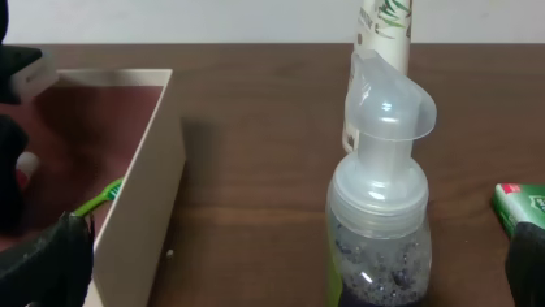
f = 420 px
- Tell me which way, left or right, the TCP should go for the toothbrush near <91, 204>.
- From what I can see, left.
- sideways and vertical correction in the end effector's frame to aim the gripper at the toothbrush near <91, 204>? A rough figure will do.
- It's 16 centimeters to the left and 14 centimeters down in the gripper's frame.
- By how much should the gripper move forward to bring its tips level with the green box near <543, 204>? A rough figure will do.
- 17 centimeters.
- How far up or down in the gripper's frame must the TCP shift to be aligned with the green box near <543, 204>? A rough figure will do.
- In the gripper frame, the vertical correction needed to align with the green box near <543, 204> is 12 centimeters down.
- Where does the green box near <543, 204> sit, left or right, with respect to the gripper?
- Right.
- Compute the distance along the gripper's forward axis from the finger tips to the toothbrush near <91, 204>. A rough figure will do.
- Looks like 19 centimeters.
